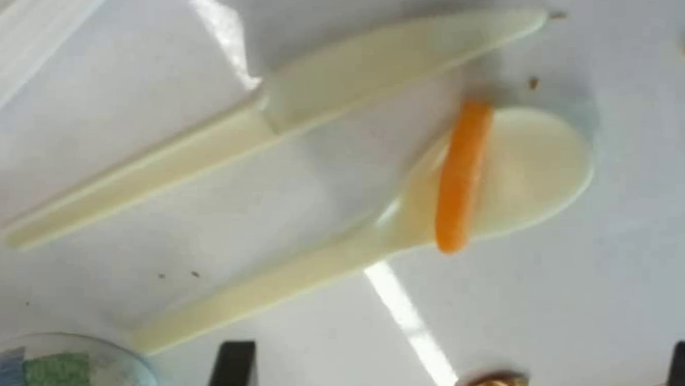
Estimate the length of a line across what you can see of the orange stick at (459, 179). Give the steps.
Physical size ≈ 3.9 cm
Edges: (445, 252), (476, 96)
Size in pixels = √((476 − 445)² + (252 − 96)²) = 159 px
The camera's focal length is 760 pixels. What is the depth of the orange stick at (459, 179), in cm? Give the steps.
Distance = focal length × physical size ÷ size in pixels = 760 × 3.9 ÷ 159 = 18.6 cm
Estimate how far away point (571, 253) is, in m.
0.22
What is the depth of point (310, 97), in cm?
17.9
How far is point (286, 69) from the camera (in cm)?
17.4
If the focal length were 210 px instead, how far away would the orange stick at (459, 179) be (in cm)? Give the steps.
Distance = focal length × physical size ÷ size in pixels = 210 × 3.9 ÷ 159 = 5.2 cm
